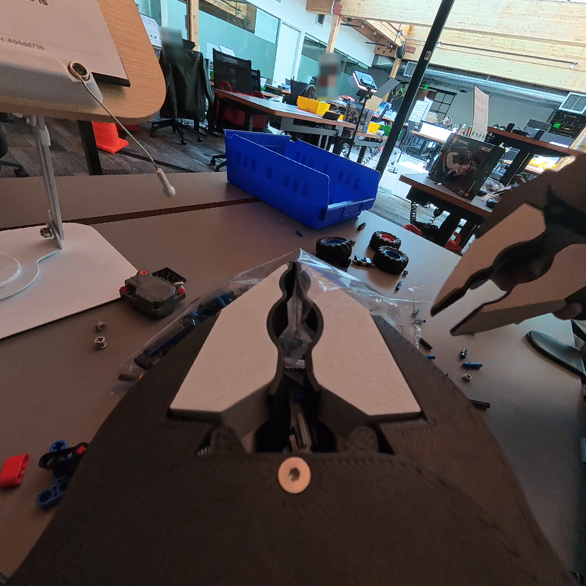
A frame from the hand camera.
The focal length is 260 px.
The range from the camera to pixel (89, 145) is 154.2 cm.
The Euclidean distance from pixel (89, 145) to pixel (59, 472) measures 199.2 cm.
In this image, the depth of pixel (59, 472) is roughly 14.8 cm.
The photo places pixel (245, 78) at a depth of 272.2 cm.
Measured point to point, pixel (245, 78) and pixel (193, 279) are 328.7 cm apart.
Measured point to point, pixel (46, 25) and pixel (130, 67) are 5.3 cm apart.
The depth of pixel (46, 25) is 17.7 cm.
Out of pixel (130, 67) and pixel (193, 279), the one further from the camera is pixel (193, 279).
